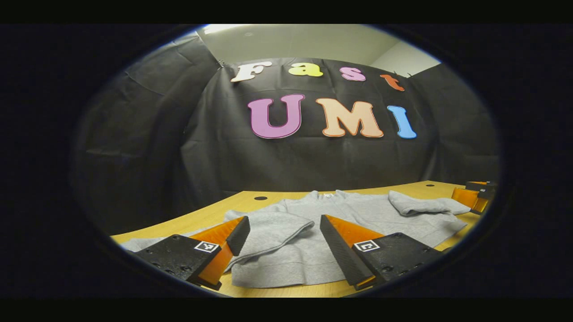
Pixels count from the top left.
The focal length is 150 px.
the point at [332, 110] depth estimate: 67.1 cm.
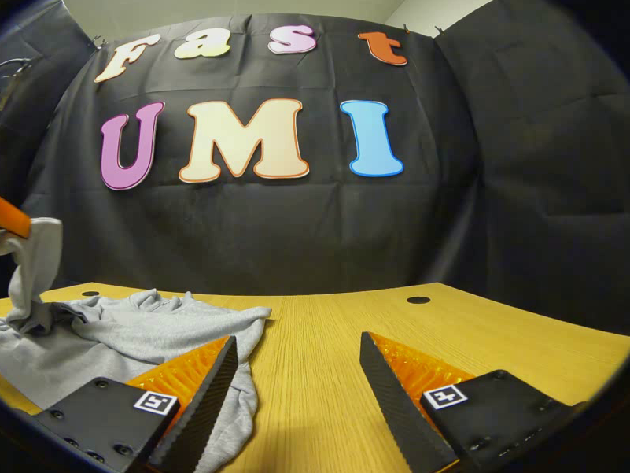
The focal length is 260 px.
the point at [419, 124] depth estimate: 75.0 cm.
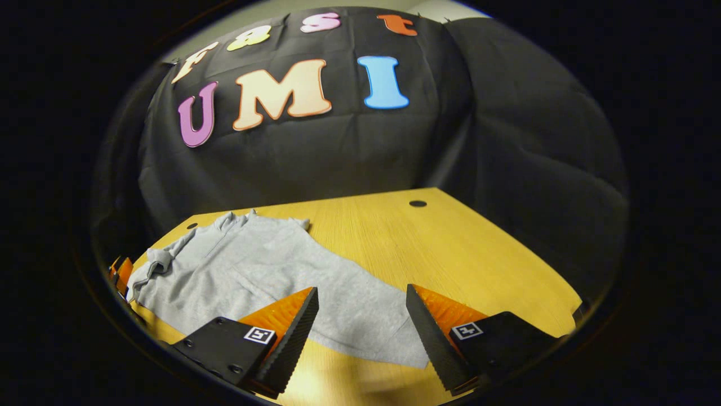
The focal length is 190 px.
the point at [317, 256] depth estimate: 33.9 cm.
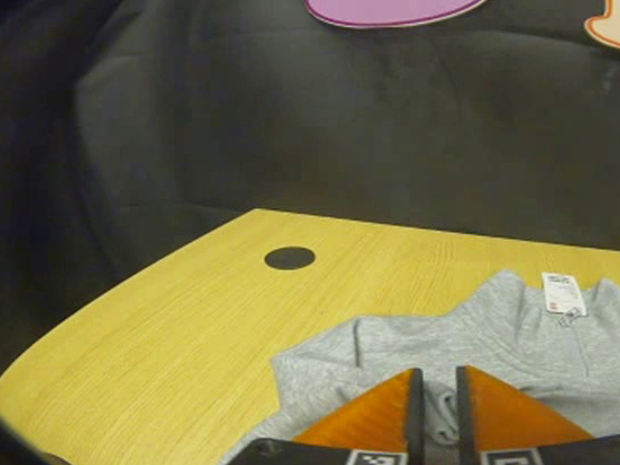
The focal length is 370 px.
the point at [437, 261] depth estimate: 38.8 cm.
